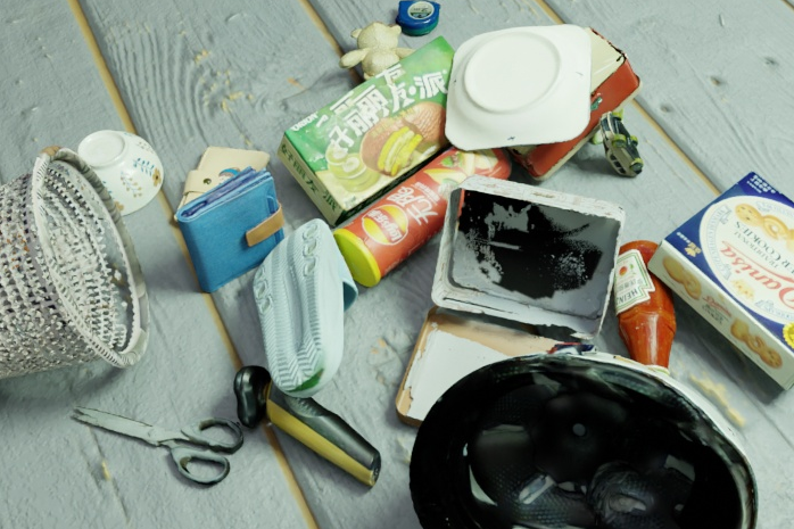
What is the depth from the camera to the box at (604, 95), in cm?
118.7
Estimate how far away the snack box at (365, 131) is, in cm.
119.9
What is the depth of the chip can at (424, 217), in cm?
114.3
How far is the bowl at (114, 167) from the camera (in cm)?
120.2
